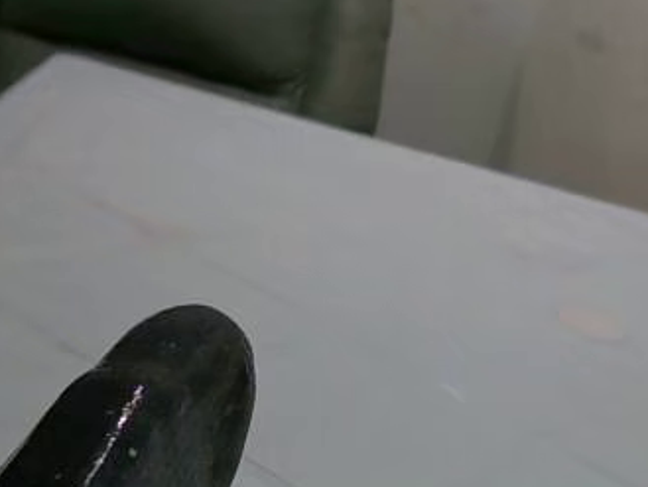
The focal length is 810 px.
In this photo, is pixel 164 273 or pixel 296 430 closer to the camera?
pixel 296 430

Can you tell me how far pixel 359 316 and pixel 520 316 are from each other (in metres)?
0.114

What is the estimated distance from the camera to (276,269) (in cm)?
43.2

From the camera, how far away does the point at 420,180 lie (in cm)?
71.3

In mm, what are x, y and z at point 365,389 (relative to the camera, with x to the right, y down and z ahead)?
(18, 62, 335)

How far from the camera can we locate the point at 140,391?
0.077 metres

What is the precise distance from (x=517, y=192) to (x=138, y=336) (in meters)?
0.708

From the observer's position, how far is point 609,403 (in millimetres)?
380

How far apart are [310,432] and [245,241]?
0.593 feet

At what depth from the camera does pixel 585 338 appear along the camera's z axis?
1.490ft

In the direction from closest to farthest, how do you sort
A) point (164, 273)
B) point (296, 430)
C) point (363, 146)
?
point (296, 430)
point (164, 273)
point (363, 146)

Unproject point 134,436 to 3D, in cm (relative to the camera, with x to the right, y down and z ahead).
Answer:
(-1.6, 1.7, 7.1)

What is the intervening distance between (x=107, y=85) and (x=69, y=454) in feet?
2.205

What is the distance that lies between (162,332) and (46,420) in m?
0.021

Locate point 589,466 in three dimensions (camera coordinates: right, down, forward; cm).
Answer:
(11.1, 9.4, 31.9)

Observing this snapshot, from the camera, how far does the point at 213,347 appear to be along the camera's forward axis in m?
0.093

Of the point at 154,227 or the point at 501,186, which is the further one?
the point at 501,186

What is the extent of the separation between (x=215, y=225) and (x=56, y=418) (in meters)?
0.397

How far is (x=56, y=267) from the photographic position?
0.372m

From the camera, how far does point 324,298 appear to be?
0.412 metres

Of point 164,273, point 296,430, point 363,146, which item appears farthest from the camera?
point 363,146

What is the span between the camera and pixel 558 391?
0.378 meters

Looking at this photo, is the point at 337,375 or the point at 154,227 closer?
the point at 337,375
